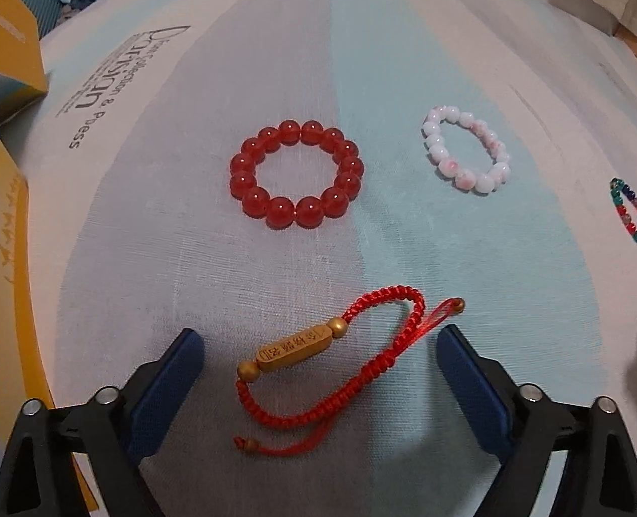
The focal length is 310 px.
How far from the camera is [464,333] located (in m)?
0.124

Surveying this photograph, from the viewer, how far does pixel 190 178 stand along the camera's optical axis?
156mm

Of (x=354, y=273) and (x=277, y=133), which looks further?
(x=277, y=133)

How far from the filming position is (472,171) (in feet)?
0.556

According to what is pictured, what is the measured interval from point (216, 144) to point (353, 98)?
103 mm

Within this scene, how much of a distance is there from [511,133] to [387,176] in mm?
135

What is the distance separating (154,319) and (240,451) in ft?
0.215

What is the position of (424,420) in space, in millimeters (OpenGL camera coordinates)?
(42, -66, -107)

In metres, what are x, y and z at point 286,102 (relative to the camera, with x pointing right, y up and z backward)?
(-0.022, 0.109, -0.195)

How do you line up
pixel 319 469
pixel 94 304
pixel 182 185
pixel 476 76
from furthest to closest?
pixel 476 76 > pixel 182 185 > pixel 94 304 > pixel 319 469

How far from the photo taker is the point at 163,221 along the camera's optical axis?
14.2cm

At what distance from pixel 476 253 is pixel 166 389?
14.8cm

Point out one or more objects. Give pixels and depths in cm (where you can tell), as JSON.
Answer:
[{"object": "white bead bracelet", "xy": [464, 156]}, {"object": "gold bar", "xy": [294, 347], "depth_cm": 10.6}, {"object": "red bead bracelet", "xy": [297, 174]}]

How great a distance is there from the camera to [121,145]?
16.9cm

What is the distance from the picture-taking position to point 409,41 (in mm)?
274

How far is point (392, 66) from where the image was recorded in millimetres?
234

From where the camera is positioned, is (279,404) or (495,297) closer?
(279,404)

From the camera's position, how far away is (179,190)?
152 millimetres
